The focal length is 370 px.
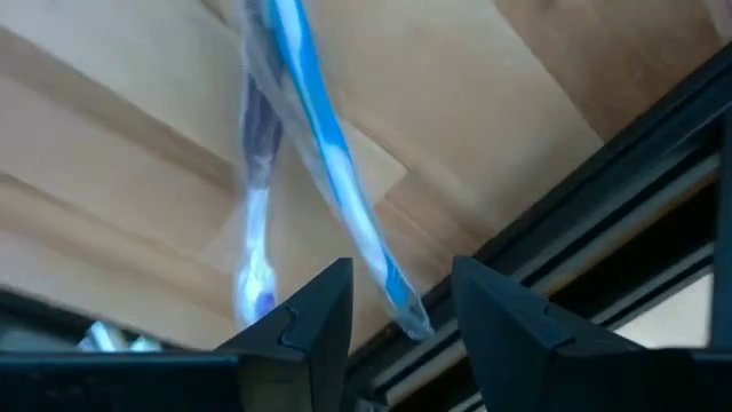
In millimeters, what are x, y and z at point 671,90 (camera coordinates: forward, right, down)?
(121, 99, -38)

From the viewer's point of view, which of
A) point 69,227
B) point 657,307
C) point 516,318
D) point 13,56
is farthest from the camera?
point 657,307

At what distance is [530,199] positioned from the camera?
0.460 ft

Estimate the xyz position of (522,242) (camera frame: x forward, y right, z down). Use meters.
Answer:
(0.143, 0.058, 0.014)

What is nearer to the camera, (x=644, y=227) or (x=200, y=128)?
(x=200, y=128)

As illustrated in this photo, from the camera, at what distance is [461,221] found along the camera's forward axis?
14.2 centimetres

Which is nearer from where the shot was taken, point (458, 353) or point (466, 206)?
point (466, 206)

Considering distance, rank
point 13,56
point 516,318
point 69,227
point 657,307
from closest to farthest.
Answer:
1. point 516,318
2. point 13,56
3. point 69,227
4. point 657,307

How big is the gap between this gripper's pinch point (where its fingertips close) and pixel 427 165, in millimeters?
37

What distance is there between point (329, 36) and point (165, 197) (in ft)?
0.245

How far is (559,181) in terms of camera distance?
137 millimetres

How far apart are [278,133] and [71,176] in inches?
2.62

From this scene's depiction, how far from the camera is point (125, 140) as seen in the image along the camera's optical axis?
10.9 centimetres

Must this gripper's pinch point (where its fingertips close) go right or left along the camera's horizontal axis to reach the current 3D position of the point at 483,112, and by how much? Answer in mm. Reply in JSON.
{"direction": "right", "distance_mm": 25}

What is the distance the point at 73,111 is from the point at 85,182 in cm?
2.4

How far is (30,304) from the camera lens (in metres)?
0.140

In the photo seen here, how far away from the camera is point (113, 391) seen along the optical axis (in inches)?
1.35

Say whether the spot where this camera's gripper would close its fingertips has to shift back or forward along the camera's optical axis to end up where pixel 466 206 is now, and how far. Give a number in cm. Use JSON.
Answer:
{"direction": "forward", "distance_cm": 2.9}

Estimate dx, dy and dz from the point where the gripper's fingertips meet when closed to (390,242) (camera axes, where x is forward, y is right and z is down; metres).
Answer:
(0.034, -0.004, -0.004)

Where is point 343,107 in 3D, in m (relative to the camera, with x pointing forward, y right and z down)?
(0.111, -0.009, -0.030)

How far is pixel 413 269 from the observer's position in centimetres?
15.3

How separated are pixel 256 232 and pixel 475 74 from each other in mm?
89

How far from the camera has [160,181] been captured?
0.118 metres

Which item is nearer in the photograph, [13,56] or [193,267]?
[13,56]

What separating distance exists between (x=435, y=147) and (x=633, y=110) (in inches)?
2.71

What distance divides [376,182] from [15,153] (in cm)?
10.9

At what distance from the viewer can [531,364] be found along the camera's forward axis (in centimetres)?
6.4
